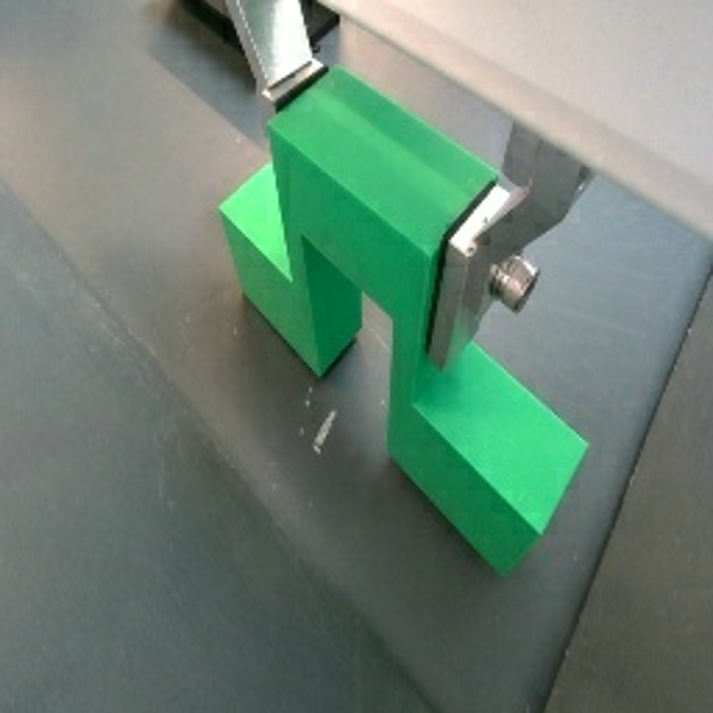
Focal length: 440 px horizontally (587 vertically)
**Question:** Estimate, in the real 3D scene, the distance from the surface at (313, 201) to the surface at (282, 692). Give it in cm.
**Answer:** Roughly 11.4 centimeters.

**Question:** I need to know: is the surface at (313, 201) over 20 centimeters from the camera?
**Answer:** no

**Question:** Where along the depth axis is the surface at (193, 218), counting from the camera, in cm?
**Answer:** About 25.3 centimeters.

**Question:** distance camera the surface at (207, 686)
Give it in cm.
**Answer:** It's 12.2 centimeters away.

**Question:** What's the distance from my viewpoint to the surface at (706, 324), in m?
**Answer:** Roughly 0.212 meters from the viewpoint.

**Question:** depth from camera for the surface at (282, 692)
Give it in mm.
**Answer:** I'd estimate 132 millimeters.

